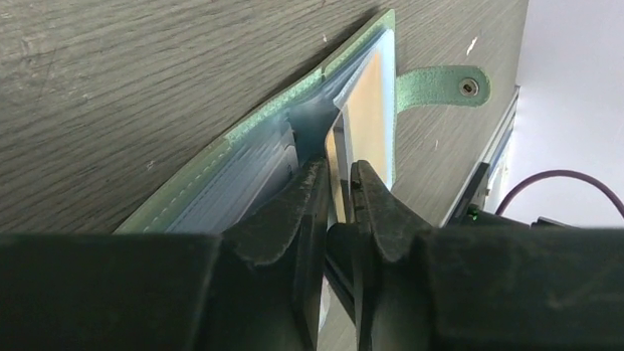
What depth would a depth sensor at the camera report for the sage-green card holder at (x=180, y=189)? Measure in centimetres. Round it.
11

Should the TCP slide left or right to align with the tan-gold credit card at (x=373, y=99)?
right

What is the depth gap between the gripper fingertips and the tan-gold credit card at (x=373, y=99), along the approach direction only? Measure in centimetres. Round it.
4

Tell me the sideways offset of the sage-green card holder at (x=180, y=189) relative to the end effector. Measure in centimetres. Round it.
4 left

